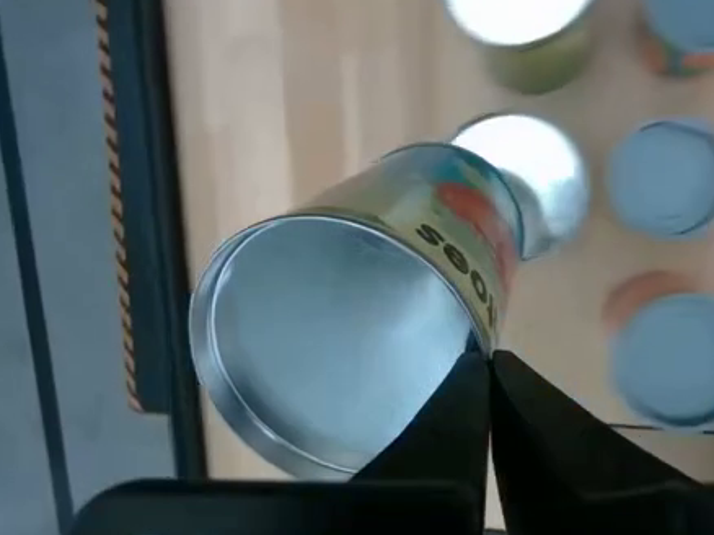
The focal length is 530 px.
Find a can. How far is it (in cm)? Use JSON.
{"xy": [352, 292], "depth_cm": 13.3}
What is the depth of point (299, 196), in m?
0.412
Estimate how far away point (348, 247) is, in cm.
13.0
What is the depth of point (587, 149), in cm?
31.5
